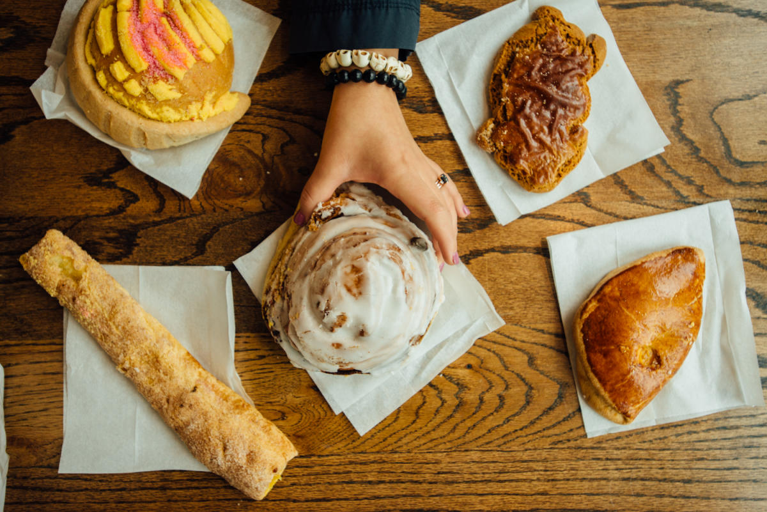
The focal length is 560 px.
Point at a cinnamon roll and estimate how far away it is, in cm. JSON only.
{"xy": [352, 285], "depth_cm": 37.4}
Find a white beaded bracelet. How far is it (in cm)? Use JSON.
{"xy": [365, 62], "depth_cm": 39.7}
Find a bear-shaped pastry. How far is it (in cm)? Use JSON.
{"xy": [541, 100], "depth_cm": 42.8}
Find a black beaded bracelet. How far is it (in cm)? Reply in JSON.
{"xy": [367, 79], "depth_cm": 40.1}
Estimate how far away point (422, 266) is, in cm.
39.7
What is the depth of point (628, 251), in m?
0.443
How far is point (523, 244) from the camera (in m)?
0.441
